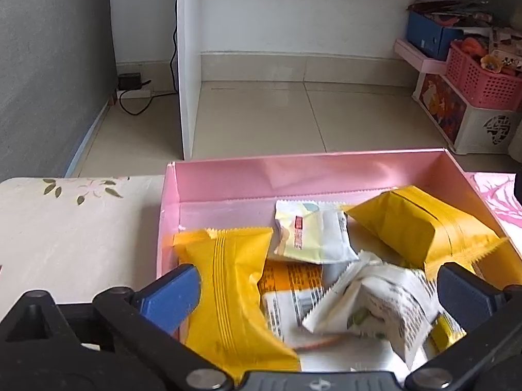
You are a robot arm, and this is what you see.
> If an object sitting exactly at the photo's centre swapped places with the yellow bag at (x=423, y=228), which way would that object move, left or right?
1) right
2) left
1)
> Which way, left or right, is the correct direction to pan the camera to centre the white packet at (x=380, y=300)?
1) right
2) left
1)
